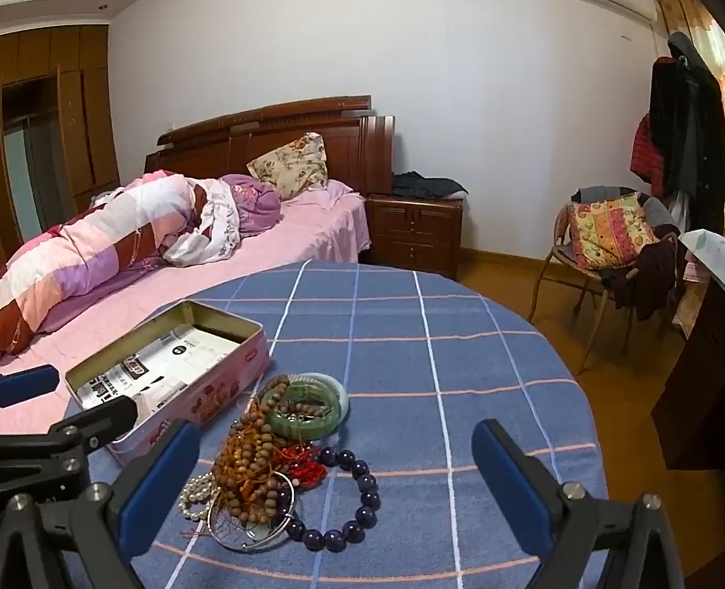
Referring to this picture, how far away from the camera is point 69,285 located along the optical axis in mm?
694

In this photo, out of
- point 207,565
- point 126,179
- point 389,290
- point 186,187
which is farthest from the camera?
point 126,179

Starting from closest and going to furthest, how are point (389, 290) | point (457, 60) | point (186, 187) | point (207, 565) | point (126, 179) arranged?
point (207, 565)
point (389, 290)
point (186, 187)
point (457, 60)
point (126, 179)

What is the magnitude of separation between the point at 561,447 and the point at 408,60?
2157 mm

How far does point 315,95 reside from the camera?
189.8 centimetres

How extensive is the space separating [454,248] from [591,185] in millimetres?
1138

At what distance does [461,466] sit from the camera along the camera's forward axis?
0.739ft

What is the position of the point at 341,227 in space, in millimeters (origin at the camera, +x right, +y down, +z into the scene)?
(-93, -302, 1456)

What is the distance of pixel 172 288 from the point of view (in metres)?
0.857

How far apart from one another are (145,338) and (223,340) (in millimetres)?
102

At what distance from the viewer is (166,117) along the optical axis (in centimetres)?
215.6

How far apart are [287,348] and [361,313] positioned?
11.2cm

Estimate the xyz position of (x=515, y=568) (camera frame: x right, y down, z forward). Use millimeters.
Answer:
(107, 172, 139)

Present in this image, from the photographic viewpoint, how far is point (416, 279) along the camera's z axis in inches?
20.03

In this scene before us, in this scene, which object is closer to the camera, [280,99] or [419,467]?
[419,467]

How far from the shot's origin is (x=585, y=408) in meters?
0.259

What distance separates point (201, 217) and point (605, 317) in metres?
2.122

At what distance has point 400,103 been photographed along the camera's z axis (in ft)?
5.964

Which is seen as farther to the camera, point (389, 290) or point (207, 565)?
point (389, 290)

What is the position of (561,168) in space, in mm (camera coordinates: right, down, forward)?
(1298, -842, 1728)

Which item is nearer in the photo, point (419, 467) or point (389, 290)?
point (419, 467)

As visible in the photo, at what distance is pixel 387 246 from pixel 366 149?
58.9 cm

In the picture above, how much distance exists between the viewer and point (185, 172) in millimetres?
2118
